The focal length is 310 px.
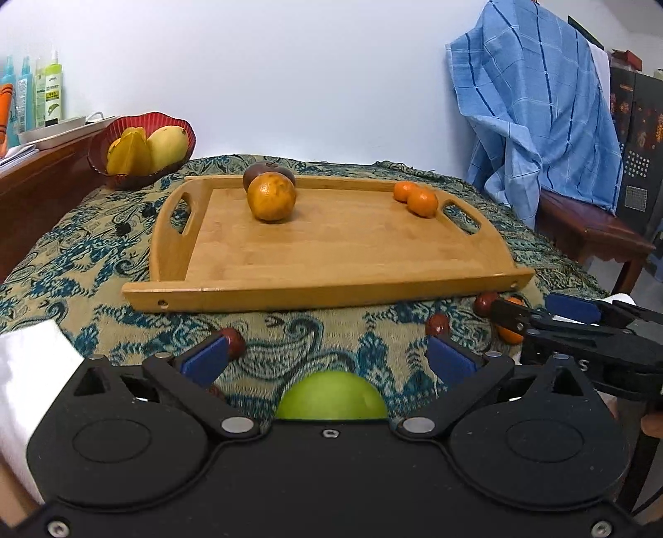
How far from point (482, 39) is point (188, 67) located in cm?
78.4

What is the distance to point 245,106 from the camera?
67.2cm

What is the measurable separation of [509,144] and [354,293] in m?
0.677

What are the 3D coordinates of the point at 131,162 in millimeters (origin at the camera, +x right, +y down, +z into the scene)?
(-328, -163, 415)

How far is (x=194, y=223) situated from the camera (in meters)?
0.307

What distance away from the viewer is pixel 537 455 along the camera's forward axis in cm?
4.2

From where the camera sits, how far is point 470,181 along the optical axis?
2.745 ft

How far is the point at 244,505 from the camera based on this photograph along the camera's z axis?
38mm

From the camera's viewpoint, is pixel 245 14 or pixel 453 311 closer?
pixel 453 311

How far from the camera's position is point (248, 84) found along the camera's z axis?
25.35 inches

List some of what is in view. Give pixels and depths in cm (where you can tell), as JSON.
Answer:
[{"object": "red bowl", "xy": [182, 126]}, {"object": "green fruit", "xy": [332, 396], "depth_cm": 13.0}, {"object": "yellow starfruit", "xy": [129, 152], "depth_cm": 40.1}, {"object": "dark purple fruit", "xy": [259, 171]}, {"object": "big orange", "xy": [272, 197], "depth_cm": 31.3}, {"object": "wooden chair", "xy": [597, 232]}]

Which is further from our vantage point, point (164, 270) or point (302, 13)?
point (302, 13)

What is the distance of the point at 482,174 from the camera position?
815 mm

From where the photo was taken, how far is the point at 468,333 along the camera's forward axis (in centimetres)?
24.2

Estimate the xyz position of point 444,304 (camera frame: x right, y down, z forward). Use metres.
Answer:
(0.103, 0.040, 0.266)

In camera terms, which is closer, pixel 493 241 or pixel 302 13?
pixel 493 241

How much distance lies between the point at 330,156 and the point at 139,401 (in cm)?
78.6

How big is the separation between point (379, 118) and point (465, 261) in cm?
57.4
